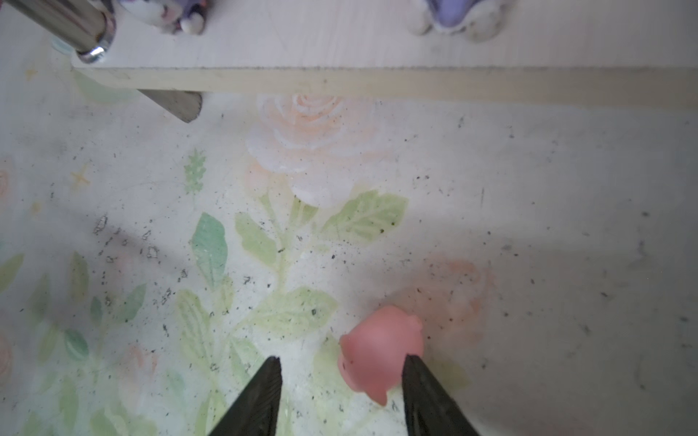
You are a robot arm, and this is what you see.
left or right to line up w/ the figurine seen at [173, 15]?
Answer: left
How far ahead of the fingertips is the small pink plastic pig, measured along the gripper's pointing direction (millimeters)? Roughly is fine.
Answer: 17 millimeters
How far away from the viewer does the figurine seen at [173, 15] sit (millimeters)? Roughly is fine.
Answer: 107 millimeters
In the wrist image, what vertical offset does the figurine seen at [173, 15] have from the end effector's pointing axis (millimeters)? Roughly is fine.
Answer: up 118 millimeters
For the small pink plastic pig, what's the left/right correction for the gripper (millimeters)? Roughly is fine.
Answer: right 17 millimeters
